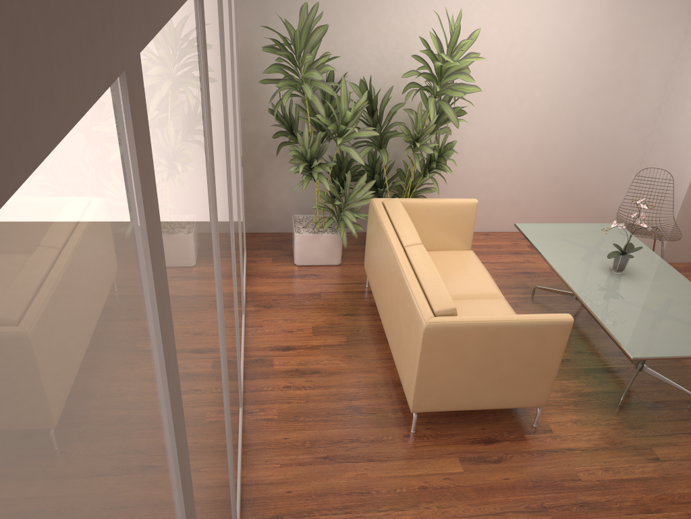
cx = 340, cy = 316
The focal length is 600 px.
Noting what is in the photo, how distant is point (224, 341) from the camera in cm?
208

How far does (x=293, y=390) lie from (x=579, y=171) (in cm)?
388

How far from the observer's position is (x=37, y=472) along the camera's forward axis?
376 mm

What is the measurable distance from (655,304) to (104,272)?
4.11 m

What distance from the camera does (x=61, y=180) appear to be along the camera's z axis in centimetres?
43

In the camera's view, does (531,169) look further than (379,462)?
Yes

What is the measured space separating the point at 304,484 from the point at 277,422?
1.68ft

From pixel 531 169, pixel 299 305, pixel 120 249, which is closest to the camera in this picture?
pixel 120 249

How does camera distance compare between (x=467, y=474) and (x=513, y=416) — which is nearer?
(x=467, y=474)

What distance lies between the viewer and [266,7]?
4.80 metres

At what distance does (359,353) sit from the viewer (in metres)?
4.27

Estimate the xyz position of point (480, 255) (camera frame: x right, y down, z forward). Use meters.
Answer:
(1.33, -0.59, 5.69)

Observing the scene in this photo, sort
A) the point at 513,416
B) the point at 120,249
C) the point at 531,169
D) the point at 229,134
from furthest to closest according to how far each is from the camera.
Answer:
the point at 531,169
the point at 513,416
the point at 229,134
the point at 120,249

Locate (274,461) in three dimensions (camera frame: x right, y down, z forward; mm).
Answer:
(-378, 814, 3359)

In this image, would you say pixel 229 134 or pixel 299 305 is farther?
pixel 299 305

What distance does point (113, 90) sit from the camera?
597 mm

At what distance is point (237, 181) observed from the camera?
3772mm

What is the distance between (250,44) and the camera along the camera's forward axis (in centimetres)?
493

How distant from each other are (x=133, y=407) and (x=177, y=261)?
413 mm

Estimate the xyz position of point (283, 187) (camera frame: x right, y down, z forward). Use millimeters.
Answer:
(-549, -1228, 5639)

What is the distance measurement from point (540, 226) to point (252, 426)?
294 centimetres

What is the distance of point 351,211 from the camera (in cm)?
521

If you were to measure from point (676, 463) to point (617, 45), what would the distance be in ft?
12.3
